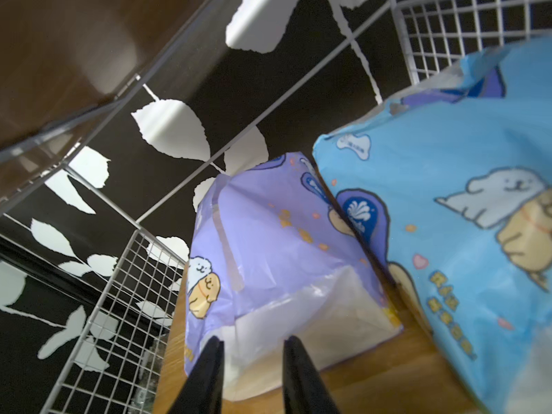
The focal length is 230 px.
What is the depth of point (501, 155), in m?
0.073
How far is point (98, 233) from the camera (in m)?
0.456
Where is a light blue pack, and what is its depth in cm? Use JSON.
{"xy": [455, 175], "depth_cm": 8.0}
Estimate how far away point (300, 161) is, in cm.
16.1
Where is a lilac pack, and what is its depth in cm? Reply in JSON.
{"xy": [282, 277], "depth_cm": 10.3}
